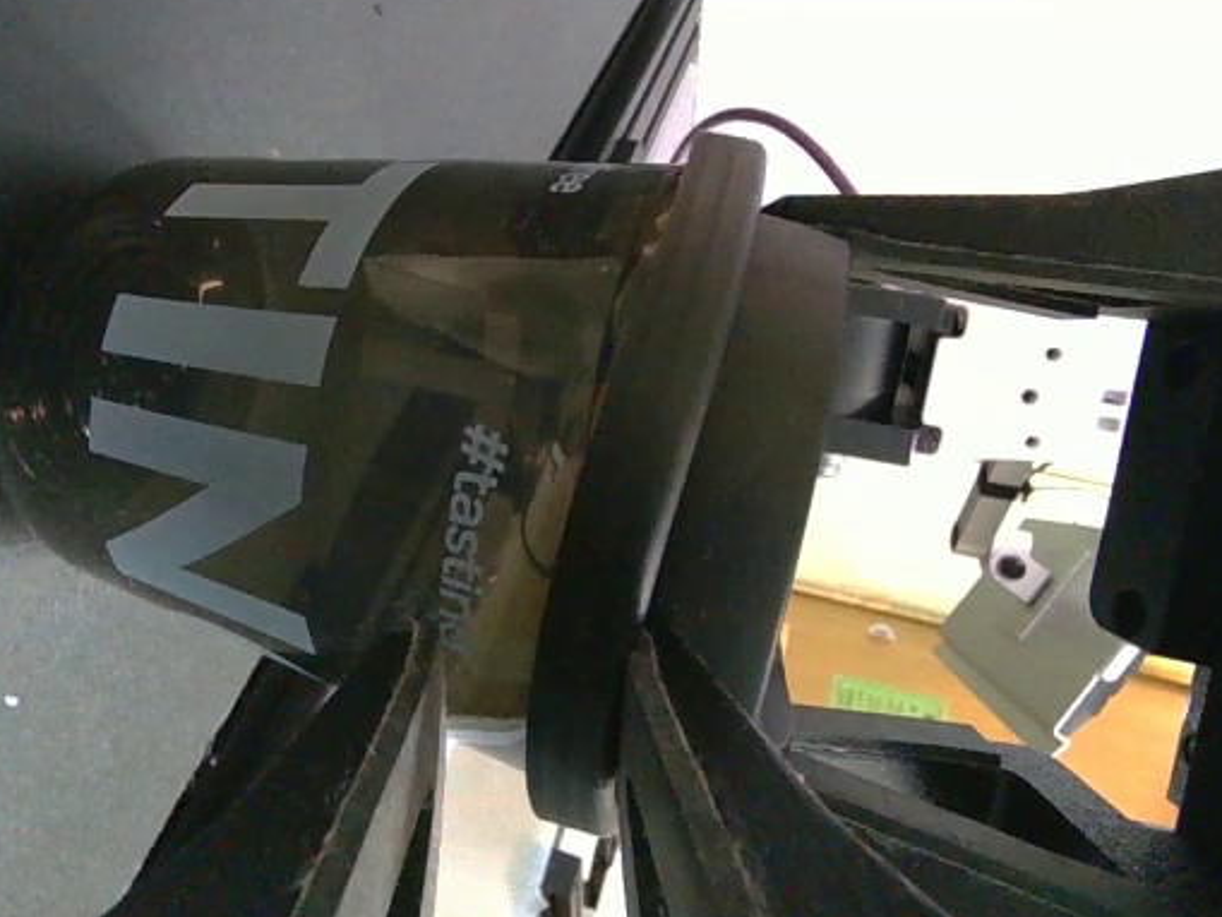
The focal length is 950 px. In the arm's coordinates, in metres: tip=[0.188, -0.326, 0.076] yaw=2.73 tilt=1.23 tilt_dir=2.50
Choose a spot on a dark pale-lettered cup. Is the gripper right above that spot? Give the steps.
Dark pale-lettered cup: at (277, 421)
Where the gripper would land: (470, 663)
Gap right in the image ≈ 0.012 m, ignoring height (the point only appears left of the landing spot because of the viewpoint)
Gap up in the image ≈ 0.016 m
Image right, in the arm's axes = (cos(yaw), sin(yaw)) = (cos(2.73), sin(2.73)) = (-0.916, 0.400)
Image up, in the arm's axes = (-sin(yaw), cos(yaw)) = (-0.400, -0.916)
Move = gap right * image right + gap up * image up = 0.012 * (-0.916, 0.400) + 0.016 * (-0.400, -0.916) = (-0.017, -0.010) m
Target = tip + move = (0.188, -0.326) + (-0.017, -0.010) = (0.171, -0.336) m
Distance to move = sqrt((-0.017)^2 + (-0.010)^2) = 0.01972 m
Lined up (within 0.02 m)? 0.01972 < 0.02, so yes
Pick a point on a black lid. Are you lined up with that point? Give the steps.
Black lid: at (673, 397)
Where the gripper would land: (470, 663)
Gap right in the image ≈ 0.016 m
Gap up in the image ≈ 0.028 m
Image right, in the arm's axes = (cos(yaw), sin(yaw)) = (cos(2.73), sin(2.73)) = (-0.916, 0.400)
Image up, in the arm's axes = (-sin(yaw), cos(yaw)) = (-0.400, -0.916)
Move = gap right * image right + gap up * image up = 0.016 * (-0.916, 0.400) + 0.028 * (-0.400, -0.916) = (-0.026, -0.019) m
Target = tip + move = (0.188, -0.326) + (-0.026, -0.019) = (0.162, -0.345) m
Distance to move = sqrt((-0.026)^2 + (-0.019)^2) = 0.032 m
Lined up (within 0.02 m)? 0.032 >= 0.02, so no
